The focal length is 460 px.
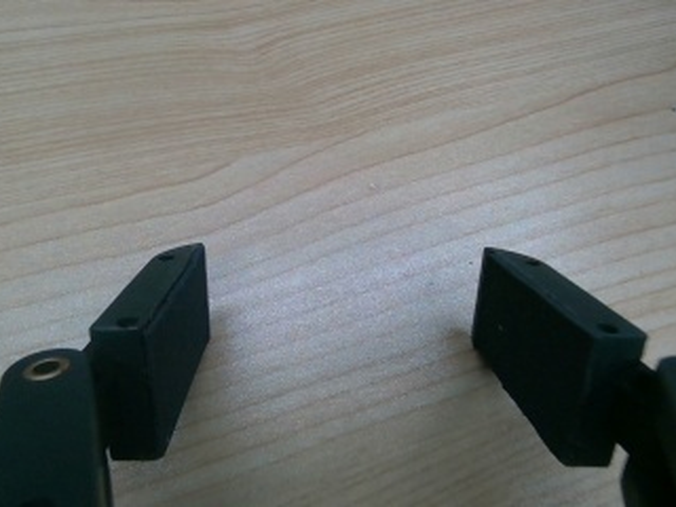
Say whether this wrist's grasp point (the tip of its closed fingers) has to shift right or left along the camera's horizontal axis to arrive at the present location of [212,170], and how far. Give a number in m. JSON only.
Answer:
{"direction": "left", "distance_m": 0.036}

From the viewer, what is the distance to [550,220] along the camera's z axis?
0.13 m

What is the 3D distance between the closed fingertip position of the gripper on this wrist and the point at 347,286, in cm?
0.4

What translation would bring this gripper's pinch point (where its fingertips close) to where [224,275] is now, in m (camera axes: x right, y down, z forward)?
(-0.028, -0.002, 0.001)

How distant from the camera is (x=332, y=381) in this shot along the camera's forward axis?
10.5 centimetres

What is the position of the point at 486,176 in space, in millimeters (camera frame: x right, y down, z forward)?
(43, -23, 138)

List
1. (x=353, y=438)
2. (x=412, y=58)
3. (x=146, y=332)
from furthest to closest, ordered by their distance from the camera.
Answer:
1. (x=412, y=58)
2. (x=353, y=438)
3. (x=146, y=332)

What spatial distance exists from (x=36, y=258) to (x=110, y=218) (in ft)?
0.07

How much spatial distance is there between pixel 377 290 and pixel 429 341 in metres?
0.02

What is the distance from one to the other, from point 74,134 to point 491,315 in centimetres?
12.7

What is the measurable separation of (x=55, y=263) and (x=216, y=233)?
4.2cm

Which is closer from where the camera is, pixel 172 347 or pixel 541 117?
pixel 172 347

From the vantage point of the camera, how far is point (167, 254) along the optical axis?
87 millimetres

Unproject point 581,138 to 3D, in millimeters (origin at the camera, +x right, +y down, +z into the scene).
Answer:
(75, -36, 149)

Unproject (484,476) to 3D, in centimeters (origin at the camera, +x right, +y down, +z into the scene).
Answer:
(3.1, 4.7, 9.9)

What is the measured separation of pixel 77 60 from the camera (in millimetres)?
148

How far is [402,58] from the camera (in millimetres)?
160

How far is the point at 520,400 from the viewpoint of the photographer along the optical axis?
0.272ft

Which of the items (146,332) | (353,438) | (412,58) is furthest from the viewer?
(412,58)

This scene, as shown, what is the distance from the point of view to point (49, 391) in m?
0.06

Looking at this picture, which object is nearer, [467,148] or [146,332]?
[146,332]

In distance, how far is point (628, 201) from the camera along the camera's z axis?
0.14 meters

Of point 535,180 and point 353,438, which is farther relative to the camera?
point 535,180

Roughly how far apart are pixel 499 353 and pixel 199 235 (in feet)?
0.26

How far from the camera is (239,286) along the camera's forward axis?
0.11m

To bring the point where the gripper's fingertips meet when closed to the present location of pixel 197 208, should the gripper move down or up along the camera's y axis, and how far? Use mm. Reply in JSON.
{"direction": "up", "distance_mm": 20}

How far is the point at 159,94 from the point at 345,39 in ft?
0.22
